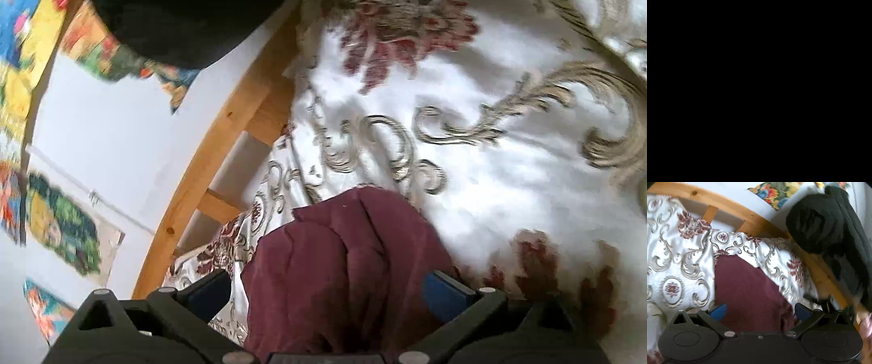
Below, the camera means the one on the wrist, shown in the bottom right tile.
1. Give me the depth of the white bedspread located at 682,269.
216 mm.
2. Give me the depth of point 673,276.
188 mm.
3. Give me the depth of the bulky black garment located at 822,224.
298 mm.
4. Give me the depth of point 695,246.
273 mm.
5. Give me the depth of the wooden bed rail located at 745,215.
414 mm.
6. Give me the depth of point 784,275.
434 mm.
